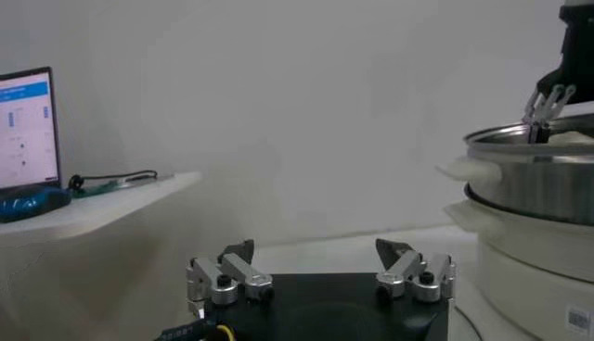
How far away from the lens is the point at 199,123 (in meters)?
0.70

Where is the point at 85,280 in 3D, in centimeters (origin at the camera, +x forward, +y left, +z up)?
(80.8, 57.4, -28.7)

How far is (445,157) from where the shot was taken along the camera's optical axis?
66.5 centimetres

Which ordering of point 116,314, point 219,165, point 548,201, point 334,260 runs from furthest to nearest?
1. point 116,314
2. point 219,165
3. point 334,260
4. point 548,201

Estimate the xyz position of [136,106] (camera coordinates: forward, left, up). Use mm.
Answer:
(710, 382, 158)

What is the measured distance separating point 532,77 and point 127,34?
87.8cm

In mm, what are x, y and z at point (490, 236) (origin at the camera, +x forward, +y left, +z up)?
(357, -225, -75)

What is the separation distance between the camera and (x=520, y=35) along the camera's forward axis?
1.992 feet

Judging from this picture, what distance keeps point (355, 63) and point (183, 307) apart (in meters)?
0.73

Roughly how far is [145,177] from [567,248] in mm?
625

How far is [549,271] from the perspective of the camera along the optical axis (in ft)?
1.00

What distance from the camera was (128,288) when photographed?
31.43 inches

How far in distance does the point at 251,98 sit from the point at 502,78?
531 millimetres

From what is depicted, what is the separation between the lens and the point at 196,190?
73.2 cm

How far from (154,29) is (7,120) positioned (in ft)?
1.16

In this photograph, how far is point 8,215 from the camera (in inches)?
14.79

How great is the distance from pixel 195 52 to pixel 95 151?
0.35 metres

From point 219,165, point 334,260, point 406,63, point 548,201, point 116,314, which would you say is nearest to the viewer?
point 548,201

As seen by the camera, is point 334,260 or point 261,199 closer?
point 334,260

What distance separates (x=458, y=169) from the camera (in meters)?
0.36

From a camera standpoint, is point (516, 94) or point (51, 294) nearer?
point (516, 94)

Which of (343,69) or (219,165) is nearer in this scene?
(343,69)

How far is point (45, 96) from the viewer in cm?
61.3
